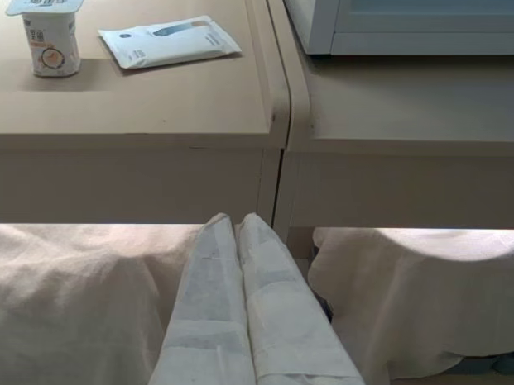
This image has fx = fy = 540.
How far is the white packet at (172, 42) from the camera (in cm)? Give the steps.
Real size ≈ 12.2 cm
Endpoints: (111, 51), (228, 34)
Size in the image = √((228 − 111)² + (51 − 34)²) = 118 px
Distance from the camera = focal length × real size ÷ size in the image = 540 × 12.2 ÷ 118 = 55.8 cm
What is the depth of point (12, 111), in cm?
45.5
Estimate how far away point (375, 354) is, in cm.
78.2
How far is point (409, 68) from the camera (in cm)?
50.8
